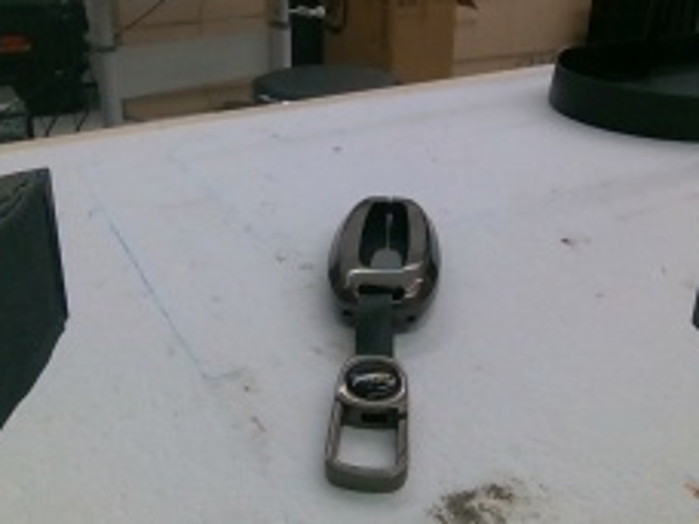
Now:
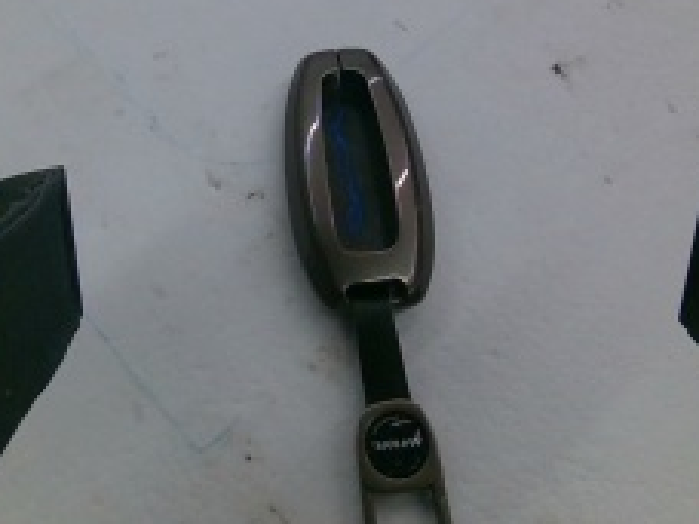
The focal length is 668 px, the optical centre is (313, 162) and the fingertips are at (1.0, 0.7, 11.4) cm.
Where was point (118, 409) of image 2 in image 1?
[155, 347]
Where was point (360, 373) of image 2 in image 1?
[354, 351]
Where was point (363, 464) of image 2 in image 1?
[339, 393]
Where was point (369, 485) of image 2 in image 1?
[342, 407]
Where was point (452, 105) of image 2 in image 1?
[474, 244]
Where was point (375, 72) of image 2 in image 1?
[415, 206]
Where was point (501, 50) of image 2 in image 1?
[521, 227]
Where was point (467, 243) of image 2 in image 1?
[469, 310]
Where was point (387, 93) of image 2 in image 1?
[420, 215]
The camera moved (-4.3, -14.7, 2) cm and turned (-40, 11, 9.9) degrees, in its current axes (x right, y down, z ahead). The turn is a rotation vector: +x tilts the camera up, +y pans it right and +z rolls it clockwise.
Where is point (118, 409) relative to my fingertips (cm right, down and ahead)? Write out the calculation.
Match in image 1: (155, 347)
Lens distortion: small
With the camera's turn undone = (155, 347) rotated by (40, -11, -9.9) degrees = (-9, -104)
Parallax in y = -104 − 409 = -513 px
Pixels from centre = -104 − 162 = -266 px
Depth = (focal length × move down − pixels from centre × move ahead) / parallax = (668 × (-14.7) − (-266) × 2) / (-513) = (-9819.6 − (-532)) / (-513) = -9287.6 / (-513) = 18.1 cm
Right of the camera = (x − centre x) × depth / focal length = (118 − 313) × 18.1 / 668 = -5.3 cm
Down from the camera = (y − centre y) × depth / focal length = (409 − 162) × 18.1 / 668 = 6.7 cm
From the fingertips = (right, down, depth) − fingertips = (-5.3, 6.7, 18.1) − (1.0, 0.7, 11.4) = (-6.3, 6.0, 6.7) cm
Between the fingers? no
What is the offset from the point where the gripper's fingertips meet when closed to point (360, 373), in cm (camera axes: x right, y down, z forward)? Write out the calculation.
Match in image 1: (354, 351)
Lens distortion: small
With the camera's turn undone = (354, 351) rotated by (40, -11, -9.9) degrees = (209, -136)
Parallax in y = -136 − 373 = -509 px
Pixels from centre = -136 − 162 = -298 px
Depth = (focal length × move down − pixels from centre × move ahead) / parallax = (668 × (-14.7) − (-298) × 2) / (-509) = (-9819.6 − (-596)) / (-509) = -9223.6 / (-509) = 18.1 cm
Right of the camera = (x − centre x) × depth / focal length = (360 − 313) × 18.1 / 668 = 1.3 cm
Down from the camera = (y − centre y) × depth / focal length = (373 − 162) × 18.1 / 668 = 5.7 cm
From the fingertips = (right, down, depth) − fingertips = (1.3, 5.7, 18.1) − (1.0, 0.7, 11.4) = (0.3, 5.0, 6.7) cm
Between the fingers? no
